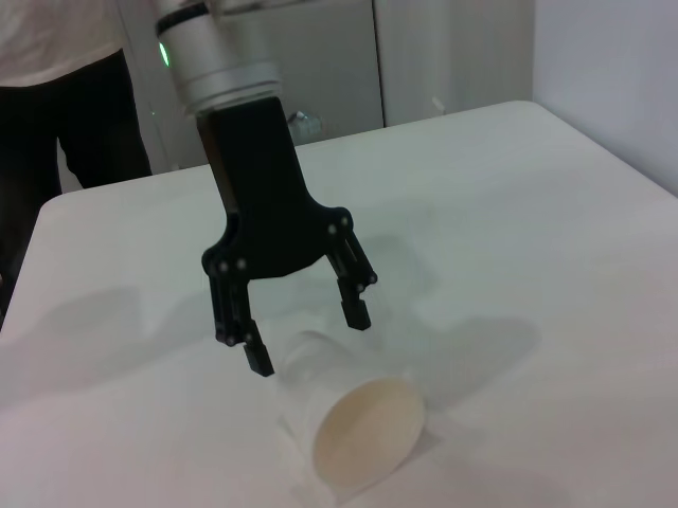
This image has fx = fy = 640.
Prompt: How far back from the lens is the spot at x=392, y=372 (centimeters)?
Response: 45.3

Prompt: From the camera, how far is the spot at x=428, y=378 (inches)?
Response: 17.5

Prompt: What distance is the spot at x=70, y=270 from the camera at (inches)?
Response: 23.6

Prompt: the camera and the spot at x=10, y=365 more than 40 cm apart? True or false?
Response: True

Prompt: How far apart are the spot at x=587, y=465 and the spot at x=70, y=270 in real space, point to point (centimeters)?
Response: 46.6

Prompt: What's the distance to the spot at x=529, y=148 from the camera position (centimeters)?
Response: 71.8

